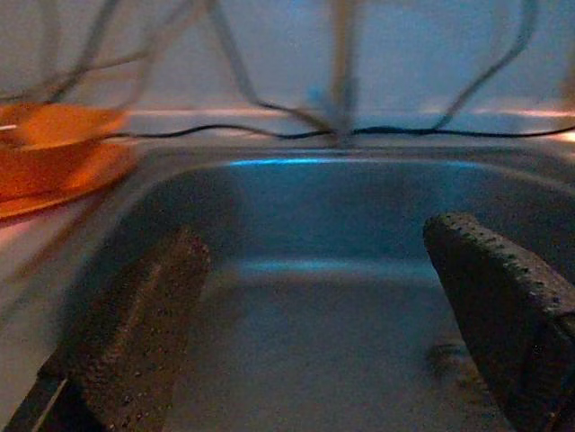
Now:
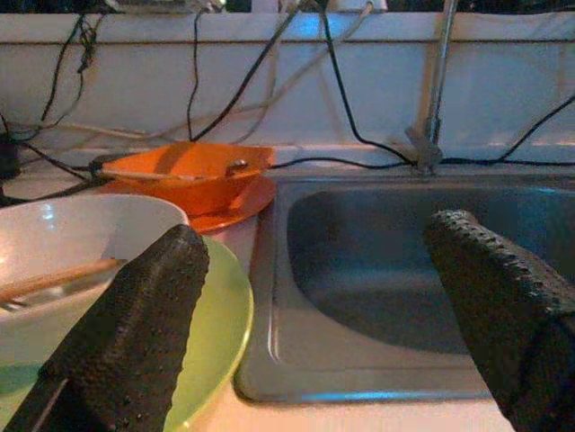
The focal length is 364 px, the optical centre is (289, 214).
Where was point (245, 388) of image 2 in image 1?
out of view
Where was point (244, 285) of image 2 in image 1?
out of view
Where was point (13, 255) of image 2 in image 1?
out of view
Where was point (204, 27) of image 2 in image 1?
out of view
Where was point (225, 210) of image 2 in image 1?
[54, 189]
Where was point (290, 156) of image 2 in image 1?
[188, 122]
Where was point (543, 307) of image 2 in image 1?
on the gripper
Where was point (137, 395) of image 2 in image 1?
on the gripper
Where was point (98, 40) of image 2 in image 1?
out of view
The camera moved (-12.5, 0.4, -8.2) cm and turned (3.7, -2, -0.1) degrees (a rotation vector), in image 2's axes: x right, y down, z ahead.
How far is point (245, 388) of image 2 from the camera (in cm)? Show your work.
Match in image 1: out of view, so can't triangulate
Depth ≈ 19.1 cm
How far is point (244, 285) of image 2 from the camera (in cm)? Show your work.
Match in image 1: out of view, so can't triangulate
Depth ≈ 26.2 cm
